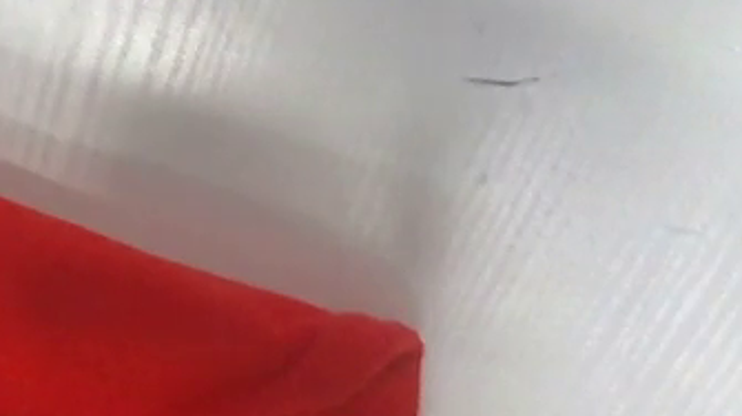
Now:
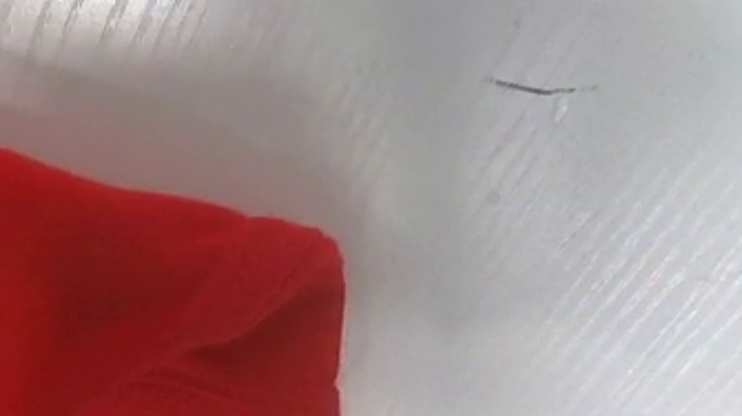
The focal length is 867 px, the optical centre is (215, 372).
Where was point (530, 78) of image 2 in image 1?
[496, 64]
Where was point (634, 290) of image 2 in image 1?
[621, 234]
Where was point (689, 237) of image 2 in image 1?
[662, 181]
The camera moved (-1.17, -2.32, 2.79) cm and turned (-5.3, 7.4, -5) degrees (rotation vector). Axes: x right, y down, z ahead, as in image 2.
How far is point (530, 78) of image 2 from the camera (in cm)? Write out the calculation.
In image 1: (496, 64)
Lens distortion: small
With the camera's turn undone = (496, 64) rotated by (5.3, -7.4, 5) degrees = (413, 4)
Shift in x = 413 - 530 = -117 px
Pixels from centre = 413 - 215 = 198 px
Depth = (focal length * move right - pixels from centre * move ahead) / shift = (867 * (-1.17) - 198 * 2.79) / (-117) = (-1014.39 - 552.42) / (-117) = -1566.81 / (-117) = 13.4 cm
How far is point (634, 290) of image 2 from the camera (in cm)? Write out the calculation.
In image 1: (621, 234)
Lens distortion: small
With the camera's turn undone = (621, 234) rotated by (5.3, -7.4, 5) degrees = (510, 190)
Shift in x = 510 - 634 = -124 px
Pixels from centre = 510 - 215 = 295 px
Depth = (focal length * move right - pixels from centre * move ahead) / shift = (867 * (-1.17) - 295 * 2.79) / (-124) = (-1014.39 - 823.05) / (-124) = -1837.44 / (-124) = 14.8 cm
